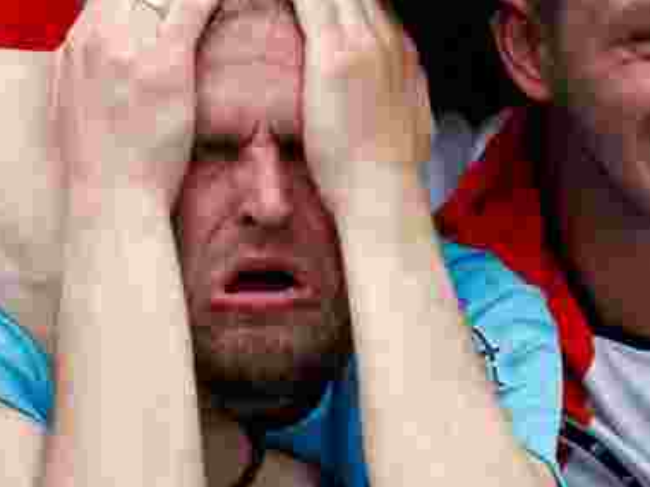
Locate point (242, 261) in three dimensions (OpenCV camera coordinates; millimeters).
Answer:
(-87, 19, 6057)

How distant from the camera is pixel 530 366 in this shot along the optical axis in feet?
20.7

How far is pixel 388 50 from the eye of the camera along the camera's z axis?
20.3 ft

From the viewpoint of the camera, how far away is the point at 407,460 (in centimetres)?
579

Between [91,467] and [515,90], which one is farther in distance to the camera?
[515,90]

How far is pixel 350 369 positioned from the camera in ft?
20.7

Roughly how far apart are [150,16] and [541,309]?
0.67m

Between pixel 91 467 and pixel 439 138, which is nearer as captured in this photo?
pixel 91 467

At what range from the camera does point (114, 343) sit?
580 cm

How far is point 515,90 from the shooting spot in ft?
22.7

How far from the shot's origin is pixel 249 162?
6.09 metres

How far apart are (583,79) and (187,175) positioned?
67cm

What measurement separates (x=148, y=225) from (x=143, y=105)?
0.52 ft

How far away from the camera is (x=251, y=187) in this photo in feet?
19.9

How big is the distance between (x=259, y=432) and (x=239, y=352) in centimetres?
27

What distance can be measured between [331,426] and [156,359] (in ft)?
1.98

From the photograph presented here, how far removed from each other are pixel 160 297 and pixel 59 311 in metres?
0.22

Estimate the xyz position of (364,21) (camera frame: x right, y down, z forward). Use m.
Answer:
(0.04, -0.24, 6.16)

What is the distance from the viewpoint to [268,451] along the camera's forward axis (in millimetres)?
6334

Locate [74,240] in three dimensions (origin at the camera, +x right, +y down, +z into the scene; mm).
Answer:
(-260, -3, 5970)
